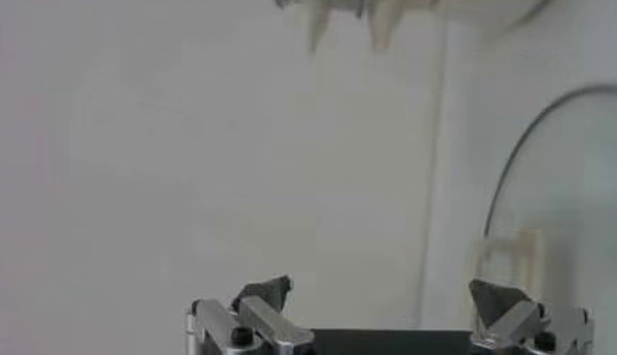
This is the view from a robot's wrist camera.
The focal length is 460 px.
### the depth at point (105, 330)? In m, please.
0.687

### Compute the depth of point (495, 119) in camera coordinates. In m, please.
0.426

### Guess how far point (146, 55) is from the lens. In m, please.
0.680

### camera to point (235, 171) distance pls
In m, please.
0.672

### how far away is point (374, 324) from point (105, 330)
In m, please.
0.381

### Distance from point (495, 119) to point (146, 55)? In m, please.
0.495

